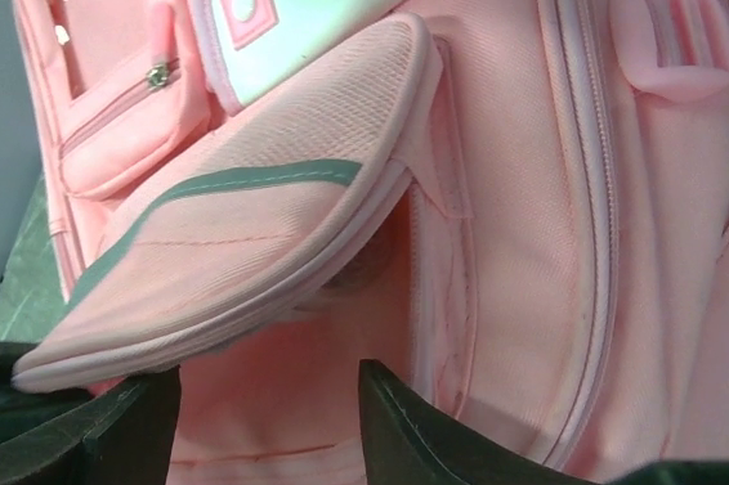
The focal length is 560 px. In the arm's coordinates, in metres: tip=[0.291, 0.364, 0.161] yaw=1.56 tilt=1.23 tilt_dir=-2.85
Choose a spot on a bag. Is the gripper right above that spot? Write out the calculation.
Bag: pixel (443, 184)
Going straight down, the gripper lands at: (266, 368)
Error right in the picture ≈ 0.036 m
Error up in the picture ≈ 0.056 m
Picture right, in the arm's axes = (cos(yaw), sin(yaw)) = (cos(1.56), sin(1.56)) = (0.011, 1.000)
Picture up, in the arm's axes = (-sin(yaw), cos(yaw)) = (-1.000, 0.011)
Move = error right × picture right + error up × picture up = 0.036 × (0.011, 1.000) + 0.056 × (-1.000, 0.011) = (-0.056, 0.037) m
New position = tip + move = (0.291, 0.364) + (-0.056, 0.037) = (0.235, 0.401) m
Distance to move = √((-0.056)² + 0.037²) = 0.067 m
Lined up (within 0.02 m)? 0.067 ≥ 0.02, so no
